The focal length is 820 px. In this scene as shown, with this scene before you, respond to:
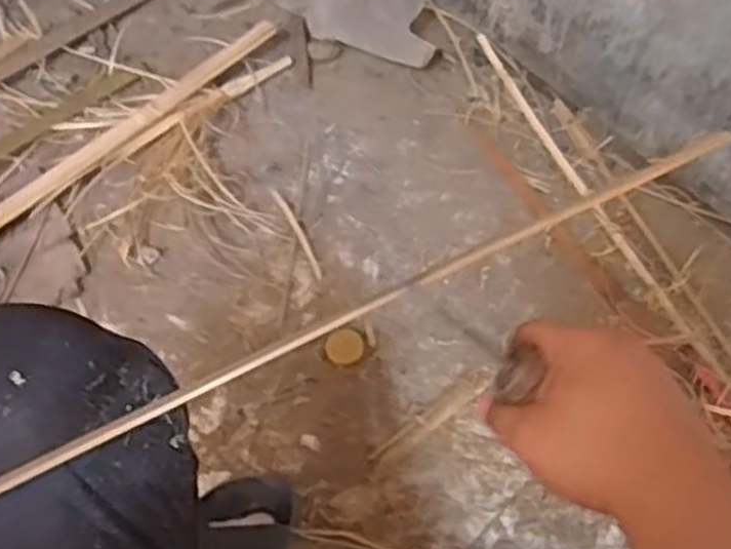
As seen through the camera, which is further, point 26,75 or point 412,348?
point 26,75

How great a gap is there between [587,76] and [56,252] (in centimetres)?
63.6

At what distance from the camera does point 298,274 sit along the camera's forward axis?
89.8 cm

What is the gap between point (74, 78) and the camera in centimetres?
102.4

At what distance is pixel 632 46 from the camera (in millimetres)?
887

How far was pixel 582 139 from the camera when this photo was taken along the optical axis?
0.976 metres

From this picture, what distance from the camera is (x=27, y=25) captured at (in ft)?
3.463

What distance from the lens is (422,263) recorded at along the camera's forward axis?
914mm

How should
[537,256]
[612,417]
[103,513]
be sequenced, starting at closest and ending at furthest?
[612,417] → [103,513] → [537,256]

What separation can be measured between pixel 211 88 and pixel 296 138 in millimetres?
118

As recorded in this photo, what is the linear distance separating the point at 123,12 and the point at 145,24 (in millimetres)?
29

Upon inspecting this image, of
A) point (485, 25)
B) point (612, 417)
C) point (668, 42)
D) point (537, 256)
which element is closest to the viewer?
point (612, 417)

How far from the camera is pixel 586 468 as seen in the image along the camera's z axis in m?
0.370

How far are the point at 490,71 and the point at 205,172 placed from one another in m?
0.377

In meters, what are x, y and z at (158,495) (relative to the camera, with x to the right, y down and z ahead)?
(-0.108, 0.115, 0.439)

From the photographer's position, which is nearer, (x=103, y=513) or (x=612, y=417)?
(x=612, y=417)

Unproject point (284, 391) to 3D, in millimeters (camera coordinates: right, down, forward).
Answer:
(-83, 121, 857)

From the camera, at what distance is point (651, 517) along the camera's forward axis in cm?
34.4

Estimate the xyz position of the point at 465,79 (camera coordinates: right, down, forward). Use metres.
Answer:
(0.127, -0.245, 1.033)

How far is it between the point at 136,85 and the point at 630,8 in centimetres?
58.2

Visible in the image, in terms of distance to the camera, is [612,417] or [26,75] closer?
[612,417]

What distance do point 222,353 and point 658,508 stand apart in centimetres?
59.2

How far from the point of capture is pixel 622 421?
1.201ft
